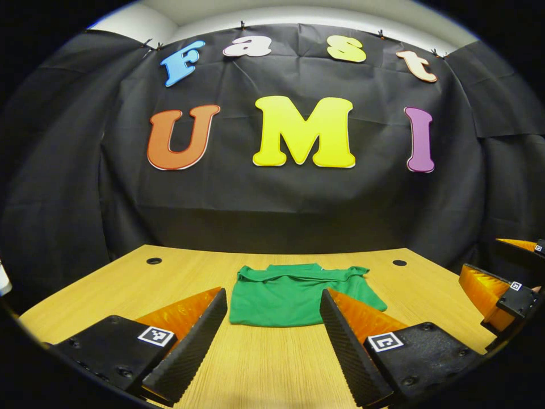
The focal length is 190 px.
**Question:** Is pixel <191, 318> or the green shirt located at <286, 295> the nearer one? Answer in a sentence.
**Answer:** That would be pixel <191, 318>.

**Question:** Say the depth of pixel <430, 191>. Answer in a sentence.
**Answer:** It's about 51.2 centimetres away.

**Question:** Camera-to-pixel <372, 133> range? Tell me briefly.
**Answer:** Maybe 49.5 centimetres.

